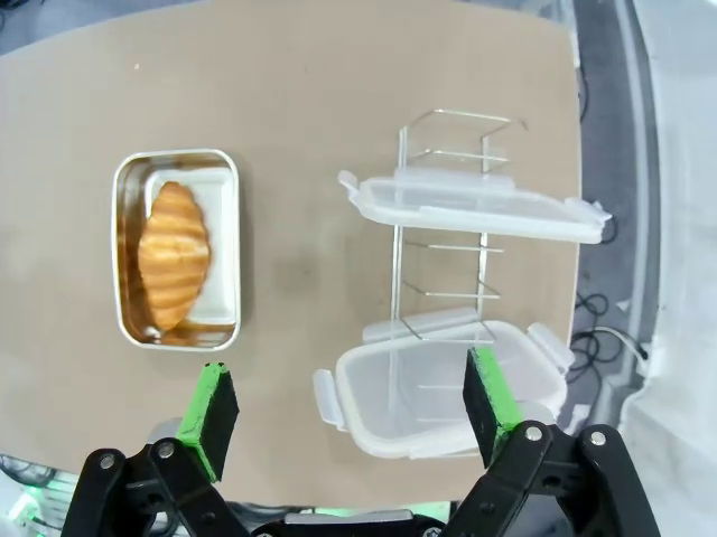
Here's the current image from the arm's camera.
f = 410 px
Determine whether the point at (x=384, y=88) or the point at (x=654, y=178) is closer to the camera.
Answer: point at (x=384, y=88)
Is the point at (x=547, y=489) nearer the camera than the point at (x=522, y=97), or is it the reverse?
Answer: point at (x=547, y=489)
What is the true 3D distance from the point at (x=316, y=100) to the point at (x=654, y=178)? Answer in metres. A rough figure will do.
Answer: 1.51
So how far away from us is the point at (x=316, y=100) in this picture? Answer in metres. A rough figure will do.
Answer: 0.38
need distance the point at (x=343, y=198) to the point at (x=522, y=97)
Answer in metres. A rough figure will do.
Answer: 0.23
